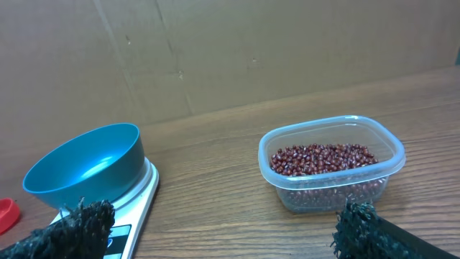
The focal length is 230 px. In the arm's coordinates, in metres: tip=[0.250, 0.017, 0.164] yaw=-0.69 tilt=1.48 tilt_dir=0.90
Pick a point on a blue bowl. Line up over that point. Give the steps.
Blue bowl: pixel (96, 162)
Going straight down, the gripper lands: below the image
Error right in the image: about -0.279 m
Error up in the image: about 0.273 m
Image right, in the arm's axes = (cos(yaw), sin(yaw)) = (cos(-0.69), sin(-0.69)) = (0.771, -0.637)
Image up, in the arm's axes = (-sin(yaw), cos(yaw)) = (0.637, 0.771)
Move = error right * image right + error up * image up = -0.279 * (0.771, -0.637) + 0.273 * (0.637, 0.771) = (-0.041, 0.388) m
Target = tip + move = (0.250, 0.017) + (-0.041, 0.388) = (0.209, 0.405) m
Distance to move = sqrt((-0.041)^2 + 0.388^2) = 0.390 m
Lined up before the move (within 0.02 m)? 0.390 >= 0.02, so no
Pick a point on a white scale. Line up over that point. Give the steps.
White scale: pixel (131, 205)
Going straight down, the gripper lands: below the image
Error right in the image: about -0.183 m
Error up in the image: about 0.177 m
Image right, in the arm's axes = (cos(yaw), sin(yaw)) = (cos(-0.69), sin(-0.69)) = (0.771, -0.637)
Image up, in the arm's axes = (-sin(yaw), cos(yaw)) = (0.637, 0.771)
Move = error right * image right + error up * image up = -0.183 * (0.771, -0.637) + 0.177 * (0.637, 0.771) = (-0.028, 0.253) m
Target = tip + move = (0.250, 0.017) + (-0.028, 0.253) = (0.222, 0.270) m
Distance to move = sqrt((-0.028)^2 + 0.253^2) = 0.255 m
Lined up before the move (within 0.02 m)? 0.255 >= 0.02, so no
